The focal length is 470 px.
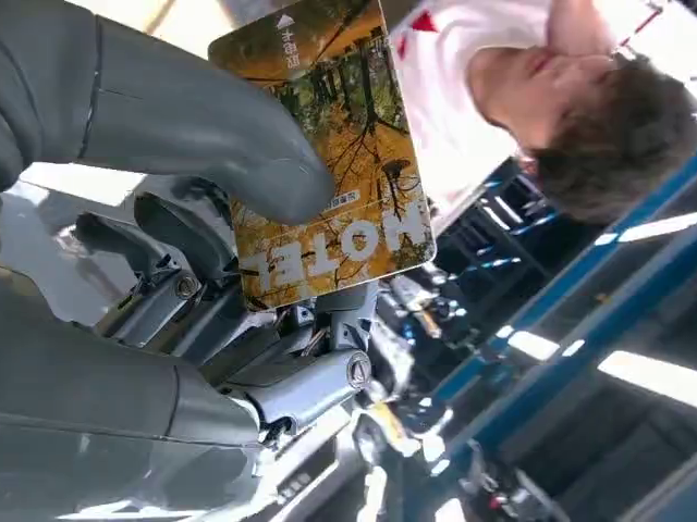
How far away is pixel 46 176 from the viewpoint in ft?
1.690

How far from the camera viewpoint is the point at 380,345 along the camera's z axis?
78.31 inches

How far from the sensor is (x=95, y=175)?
572mm

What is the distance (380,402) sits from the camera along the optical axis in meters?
1.887
